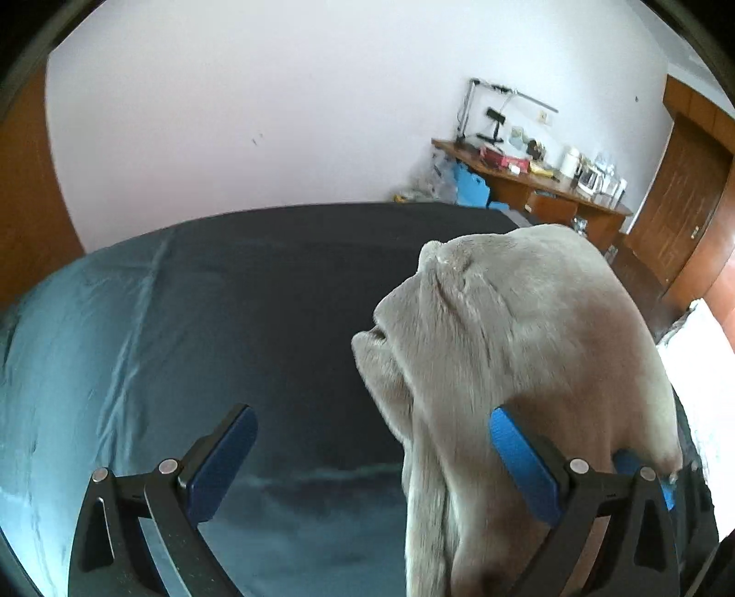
Let me check the distance from the point at <593, 222> to the point at <494, 178>. Use m.
~1.029 metres.
How far from the camera would you say the point at <268, 424> is? Use m.
~0.169 metres.
The point at <480, 112> and the point at <593, 222>: which of them is farther from the lens?
The point at <593, 222>.
Of the point at <135, 221> and the point at <568, 213>, which sits deeper in the scene?
The point at <568, 213>.
What distance is the point at <310, 293> from the camera at? Use m.
~0.250 metres.
What distance is the point at <494, 178> from the camera at? Use m.
~1.191 metres.
How far is the point at <268, 424> located from the point at <310, 293>? Use m.
~0.124 metres.
